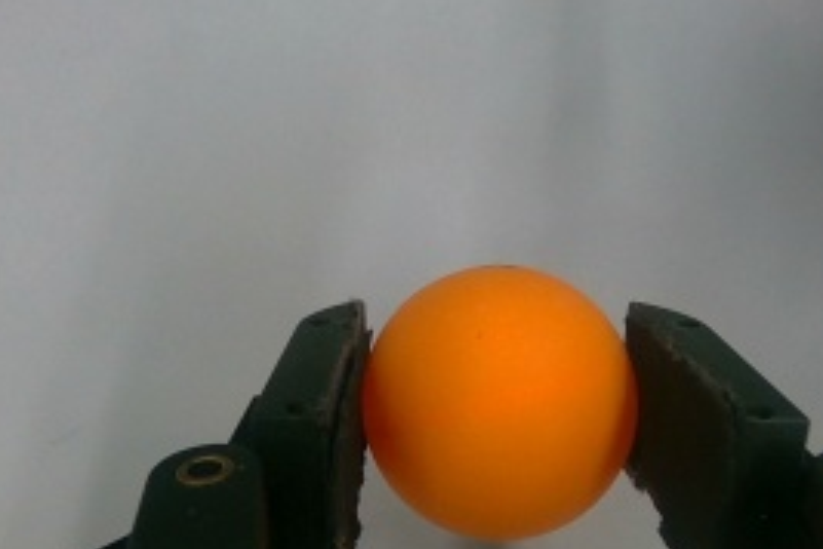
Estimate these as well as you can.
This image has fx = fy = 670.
the orange ball est. width = 33 mm
depth reading for the orange ball = 73 mm
